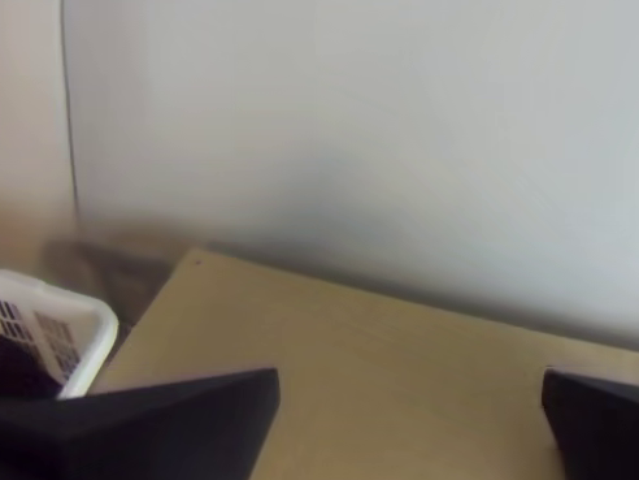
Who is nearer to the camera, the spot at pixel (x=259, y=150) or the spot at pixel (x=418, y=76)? the spot at pixel (x=418, y=76)
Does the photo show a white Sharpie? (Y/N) N
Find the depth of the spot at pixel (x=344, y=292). 57.4 cm
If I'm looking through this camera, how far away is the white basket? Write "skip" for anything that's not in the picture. 51.1 cm
